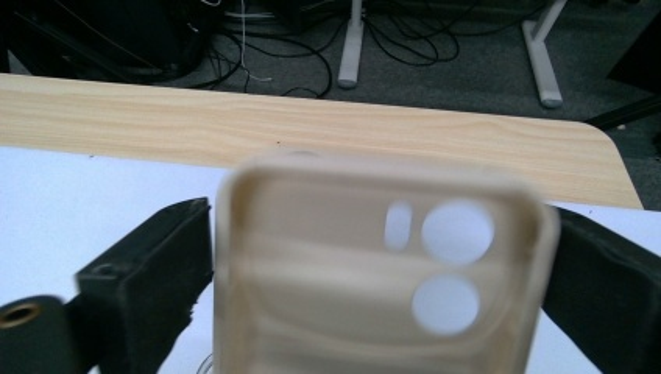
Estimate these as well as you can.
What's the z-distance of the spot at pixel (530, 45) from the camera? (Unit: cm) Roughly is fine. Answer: Looks like 130 cm.
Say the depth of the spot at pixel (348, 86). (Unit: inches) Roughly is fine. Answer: I'd estimate 48 in.
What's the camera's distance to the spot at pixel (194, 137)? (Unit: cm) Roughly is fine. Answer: Looks like 28 cm.
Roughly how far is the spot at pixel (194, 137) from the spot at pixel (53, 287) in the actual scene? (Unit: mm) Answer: Estimated: 138 mm.
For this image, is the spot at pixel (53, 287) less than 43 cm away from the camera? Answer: Yes
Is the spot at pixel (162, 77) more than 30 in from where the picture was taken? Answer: Yes
